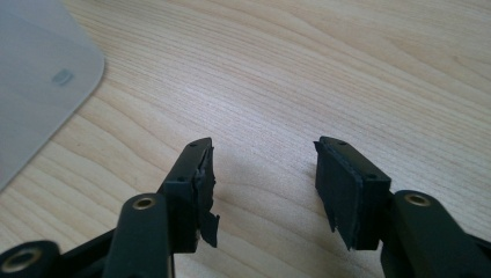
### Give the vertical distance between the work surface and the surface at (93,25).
Roughly 0.0 centimetres

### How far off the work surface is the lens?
Roughly 10.9 centimetres

